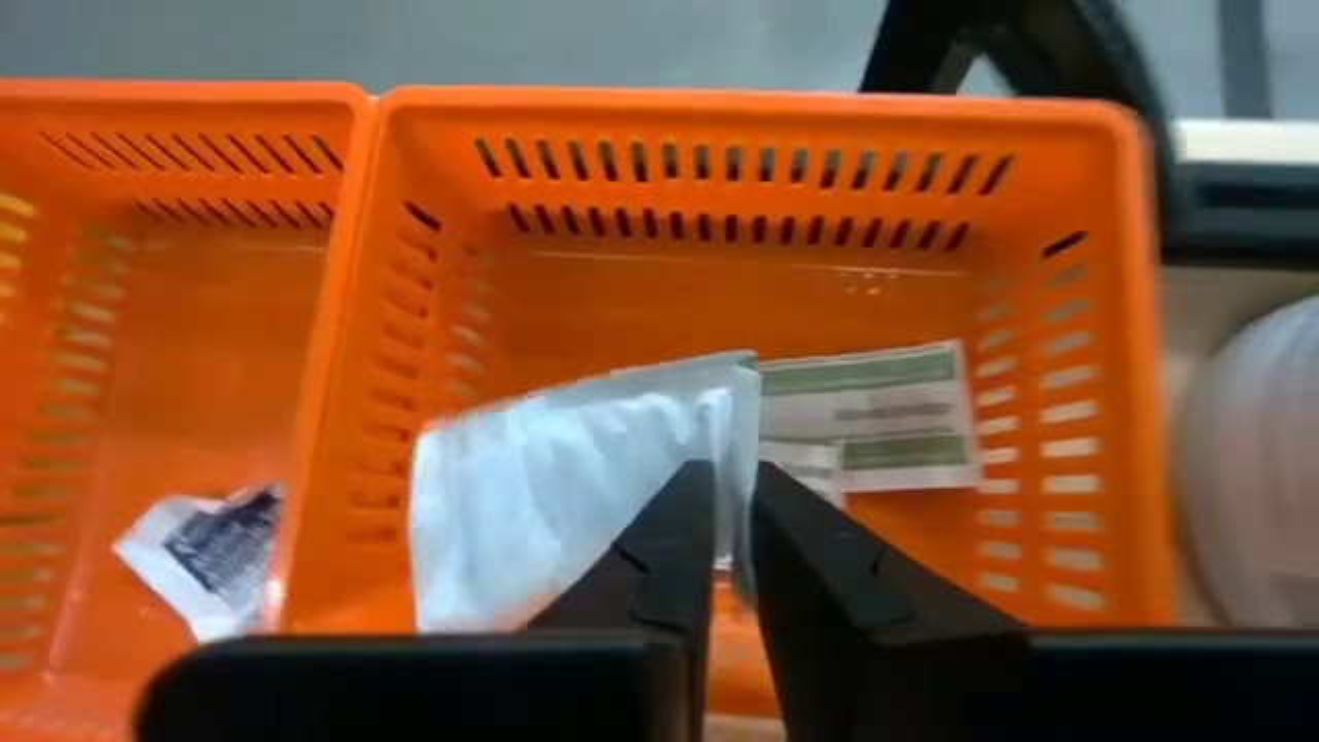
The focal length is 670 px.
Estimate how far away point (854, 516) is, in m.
0.168
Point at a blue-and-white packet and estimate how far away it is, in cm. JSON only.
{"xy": [209, 545], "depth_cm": 17.5}
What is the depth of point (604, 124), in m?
0.137
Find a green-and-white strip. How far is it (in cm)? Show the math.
Location: (866, 421)
Endpoints: (858, 353), (873, 490)
Size in the image = √((873 - 858)² + (490 - 353)²) = 138 px
Real size ≈ 3.4 cm
Distance = focal length · real size / size in the image = 670 · 3.4 / 138 = 16.5 cm
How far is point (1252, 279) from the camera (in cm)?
17.3
